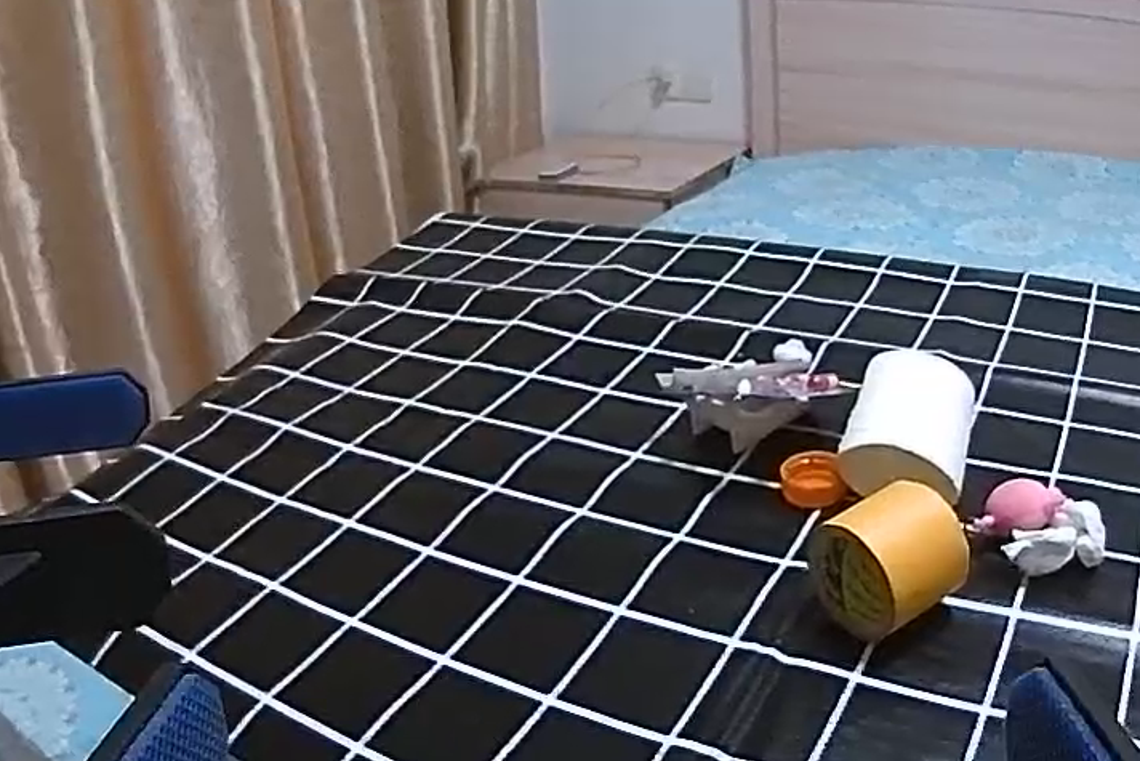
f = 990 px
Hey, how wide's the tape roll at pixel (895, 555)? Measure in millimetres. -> Looks like 58 mm.
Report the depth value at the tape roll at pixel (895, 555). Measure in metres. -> 0.33 m.
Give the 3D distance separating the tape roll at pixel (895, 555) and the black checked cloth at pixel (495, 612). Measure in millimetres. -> Estimated: 158 mm.
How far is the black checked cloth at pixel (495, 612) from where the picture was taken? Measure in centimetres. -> About 38 cm.
